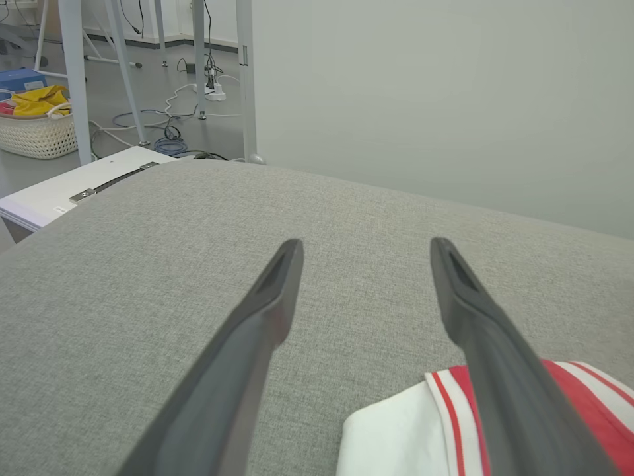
the depth at the basket at <30, 135>?
A: 105.9 centimetres B: 173.7 centimetres C: 284.9 centimetres D: 467.3 centimetres
=> A
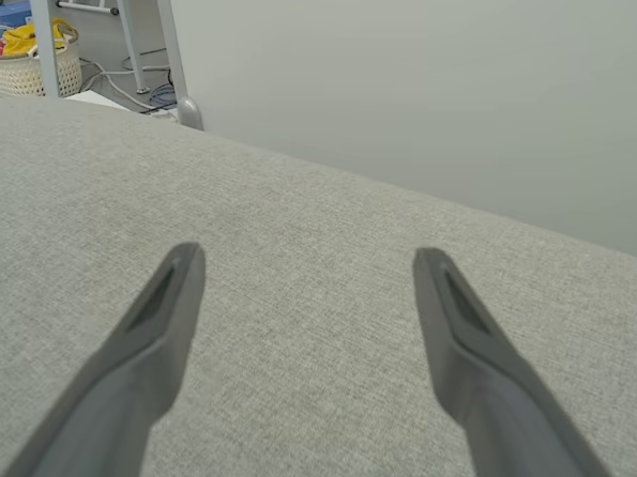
the depth at the spot at <575, 216>?
A: 13.1 centimetres B: 48.8 centimetres C: 25.3 centimetres
=> B
